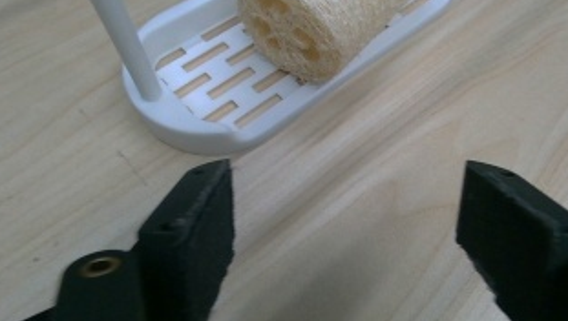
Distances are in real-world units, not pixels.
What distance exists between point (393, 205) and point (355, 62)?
6.4cm

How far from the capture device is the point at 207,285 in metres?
0.08

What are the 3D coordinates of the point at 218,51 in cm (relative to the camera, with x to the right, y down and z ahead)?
(-2.8, -4.7, 17.3)

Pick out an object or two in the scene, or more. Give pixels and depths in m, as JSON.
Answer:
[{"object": "white slotted tray", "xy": [198, 124], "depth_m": 0.141}]

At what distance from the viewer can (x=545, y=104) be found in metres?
0.16

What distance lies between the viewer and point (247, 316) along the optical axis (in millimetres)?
126

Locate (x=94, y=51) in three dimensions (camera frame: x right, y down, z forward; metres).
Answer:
(-0.080, -0.046, 0.175)

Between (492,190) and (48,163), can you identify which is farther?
(48,163)

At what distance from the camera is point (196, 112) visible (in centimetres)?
15.9

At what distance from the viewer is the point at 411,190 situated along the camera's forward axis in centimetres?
14.4

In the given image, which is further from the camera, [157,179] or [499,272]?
[157,179]

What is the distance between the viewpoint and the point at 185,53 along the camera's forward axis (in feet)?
0.56

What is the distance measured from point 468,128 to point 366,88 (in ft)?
0.15

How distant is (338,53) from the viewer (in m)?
0.14

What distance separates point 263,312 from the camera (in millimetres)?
126

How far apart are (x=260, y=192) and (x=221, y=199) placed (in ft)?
0.18

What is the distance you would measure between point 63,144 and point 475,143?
0.16m

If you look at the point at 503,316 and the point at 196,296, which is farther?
the point at 503,316
